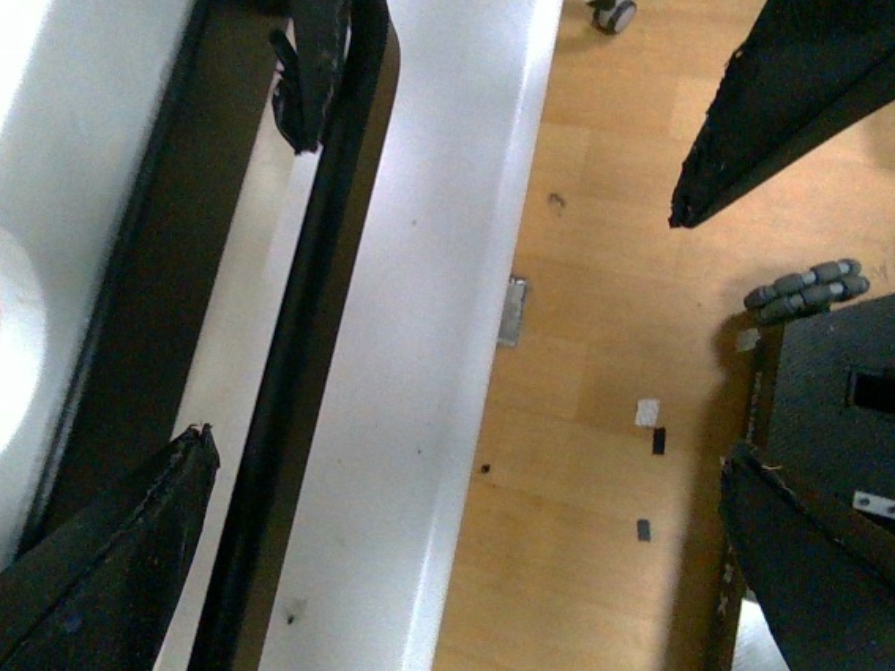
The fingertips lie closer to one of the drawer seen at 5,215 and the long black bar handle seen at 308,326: the long black bar handle.
